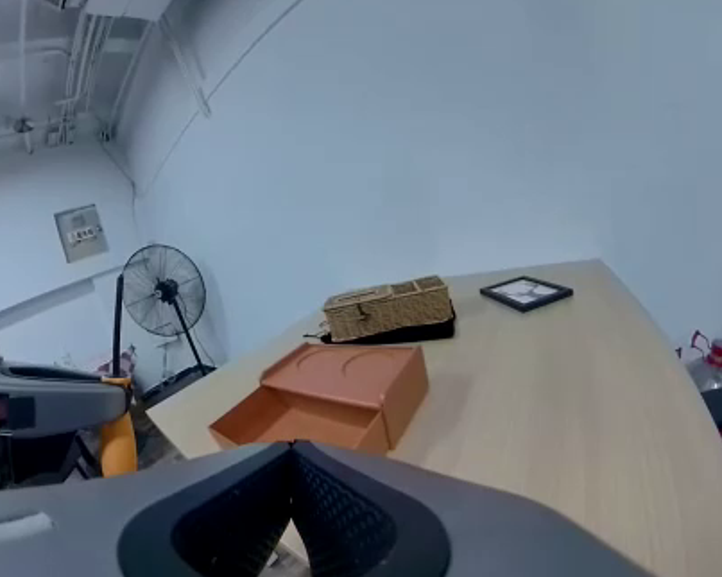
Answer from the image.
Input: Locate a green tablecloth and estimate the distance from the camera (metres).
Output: I don't see a green tablecloth.
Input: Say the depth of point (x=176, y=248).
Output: ~2.09 m
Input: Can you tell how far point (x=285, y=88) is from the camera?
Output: ~1.12 m
